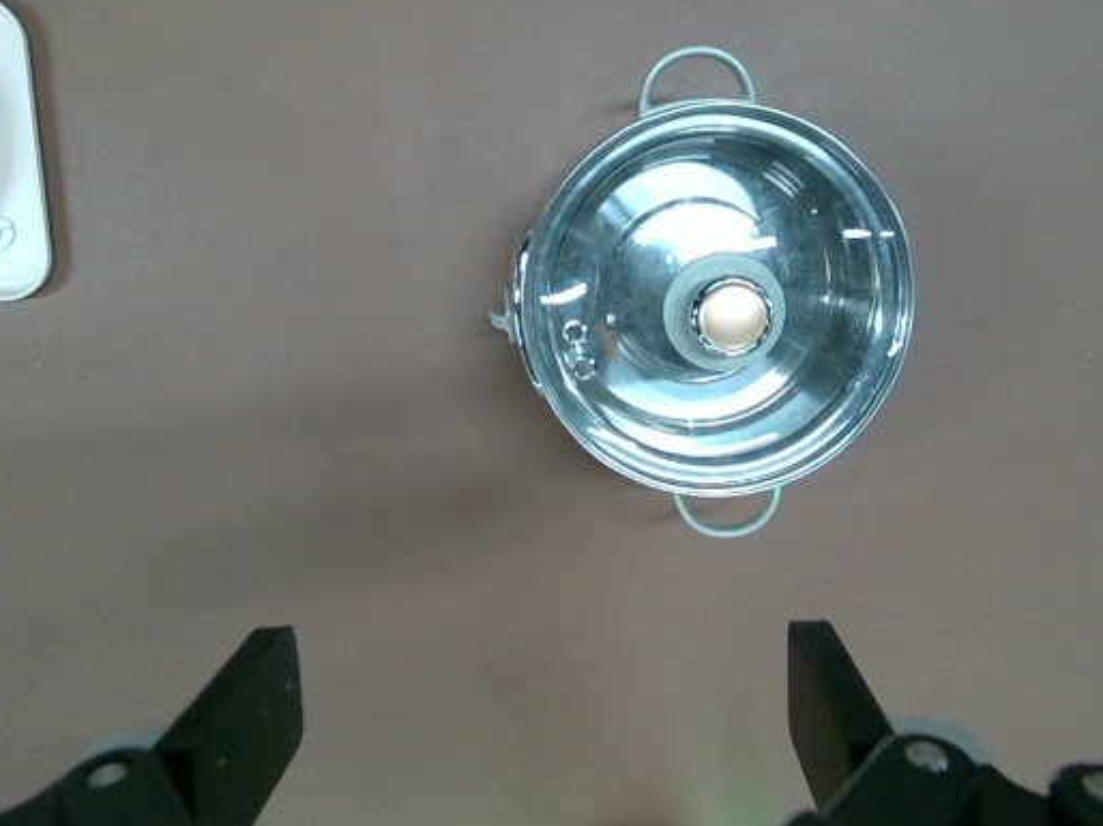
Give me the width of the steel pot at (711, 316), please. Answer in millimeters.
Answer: In reality, the steel pot at (711, 316) is 239 mm wide.
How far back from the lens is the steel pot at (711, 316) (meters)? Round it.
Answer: The camera sees the steel pot at (711, 316) at a depth of 0.46 m.
